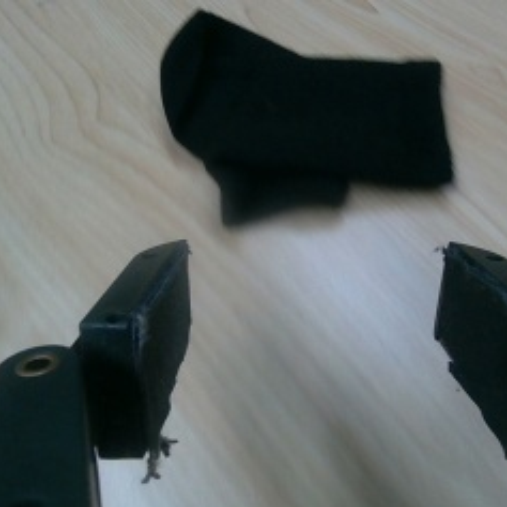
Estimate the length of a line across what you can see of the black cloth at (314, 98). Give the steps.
Physical size ≈ 12.4 cm
Edge pixels: (170, 126), (439, 75)
Apparent size = √((439 - 170)² + (126 - 75)²) = 274 px
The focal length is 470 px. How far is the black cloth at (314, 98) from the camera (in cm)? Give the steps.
Distance = focal length · physical size / apparent size = 470 · 12.4 / 274 = 21.3 cm
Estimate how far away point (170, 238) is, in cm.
19.8
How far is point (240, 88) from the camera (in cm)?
21.5
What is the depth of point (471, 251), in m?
0.09
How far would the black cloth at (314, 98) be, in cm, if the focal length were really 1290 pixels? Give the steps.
Distance = focal length · physical size / apparent size = 1290 · 12.4 / 274 = 58.4 cm
